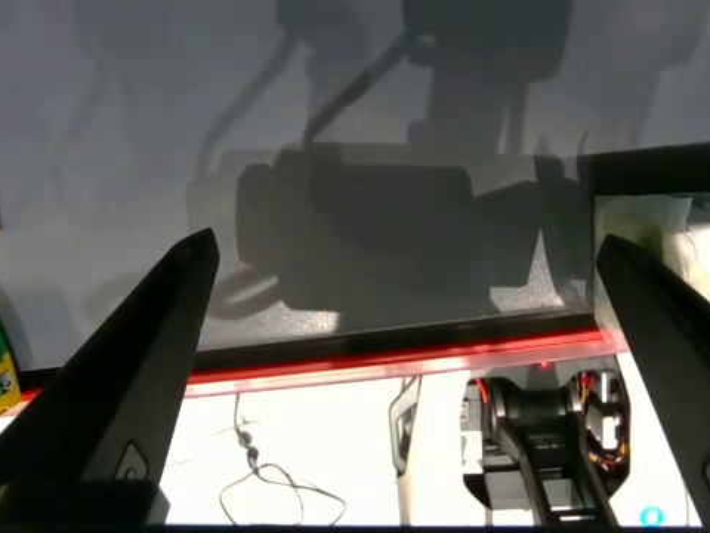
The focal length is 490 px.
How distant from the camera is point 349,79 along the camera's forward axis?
0.148 meters

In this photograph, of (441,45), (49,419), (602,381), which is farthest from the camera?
(602,381)

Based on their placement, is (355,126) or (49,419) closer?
(49,419)

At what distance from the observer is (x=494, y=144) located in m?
0.148

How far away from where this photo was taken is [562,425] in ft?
2.900

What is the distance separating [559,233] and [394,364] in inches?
2.78

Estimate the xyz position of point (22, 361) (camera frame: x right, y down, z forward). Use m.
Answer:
(-0.121, 0.035, 0.183)

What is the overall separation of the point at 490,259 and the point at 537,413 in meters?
0.835

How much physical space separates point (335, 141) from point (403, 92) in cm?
2.5

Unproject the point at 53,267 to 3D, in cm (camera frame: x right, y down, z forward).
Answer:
(-10.1, 0.0, 16.8)

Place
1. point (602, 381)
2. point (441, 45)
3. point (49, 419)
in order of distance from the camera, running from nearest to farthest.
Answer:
point (49, 419) < point (441, 45) < point (602, 381)

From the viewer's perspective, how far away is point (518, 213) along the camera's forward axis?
15.4cm

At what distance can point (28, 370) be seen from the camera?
0.604 ft

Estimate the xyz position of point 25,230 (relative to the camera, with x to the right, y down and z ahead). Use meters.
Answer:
(-0.109, -0.012, 0.166)

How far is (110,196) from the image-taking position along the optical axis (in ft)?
0.531

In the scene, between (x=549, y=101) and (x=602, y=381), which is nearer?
(x=549, y=101)

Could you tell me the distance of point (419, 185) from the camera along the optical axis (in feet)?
0.505

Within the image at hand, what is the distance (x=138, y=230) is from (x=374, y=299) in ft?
0.267

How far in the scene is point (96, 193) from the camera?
0.162 meters

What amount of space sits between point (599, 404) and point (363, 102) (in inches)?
36.56

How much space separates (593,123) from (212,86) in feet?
0.384

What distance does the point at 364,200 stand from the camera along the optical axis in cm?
15.6

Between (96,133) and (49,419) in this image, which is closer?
(49,419)
